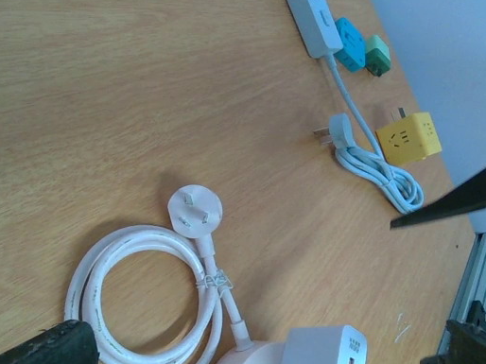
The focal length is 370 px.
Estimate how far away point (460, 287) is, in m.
0.596
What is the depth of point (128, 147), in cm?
25.3
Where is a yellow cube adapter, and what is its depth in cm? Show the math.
Location: (410, 139)
Edges: (401, 119), (415, 159)
Span in pixels = sqrt((415 - 401)**2 + (159 - 119)**2) = 42 px
Physical span ~ 5.8 cm
Distance from the camera = focal length * physical span / span in pixels = 370 * 5.8 / 42 = 51.1 cm
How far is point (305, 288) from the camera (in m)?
0.340
